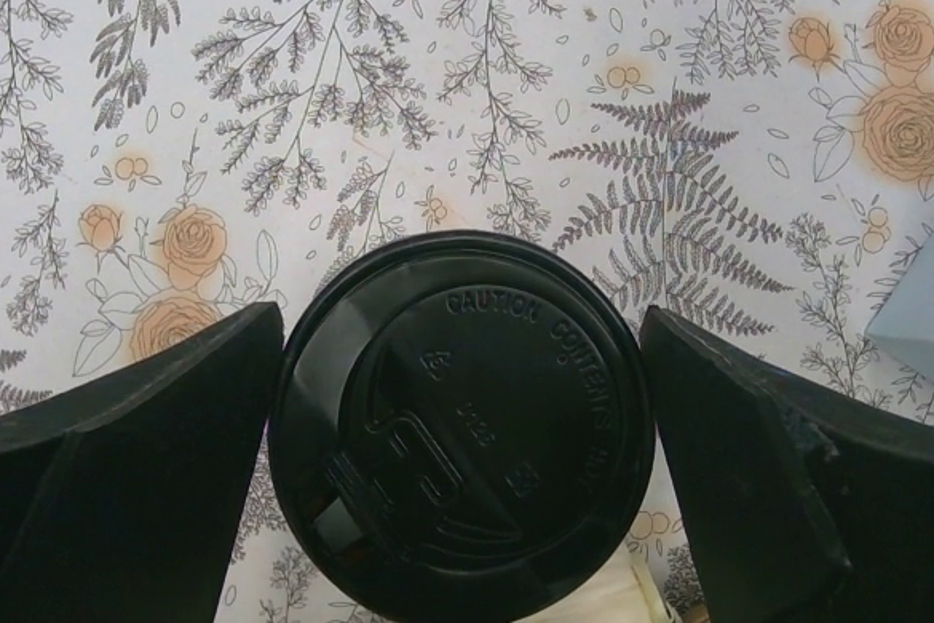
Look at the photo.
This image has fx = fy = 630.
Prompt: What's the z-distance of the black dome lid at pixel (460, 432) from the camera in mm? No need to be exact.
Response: 127

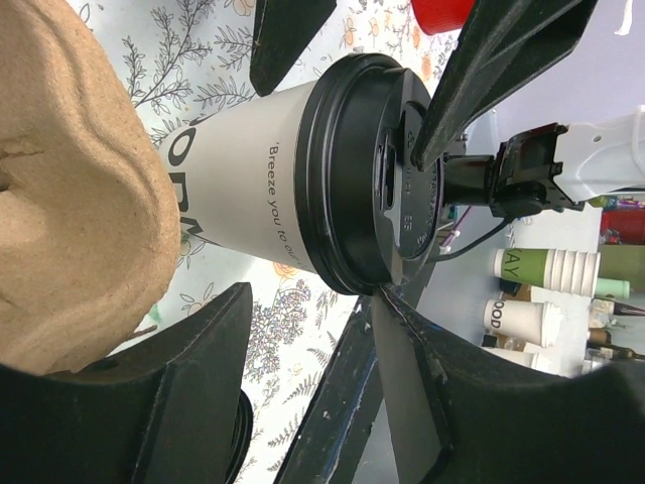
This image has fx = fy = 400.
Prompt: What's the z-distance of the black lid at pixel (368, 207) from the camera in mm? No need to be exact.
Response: 115

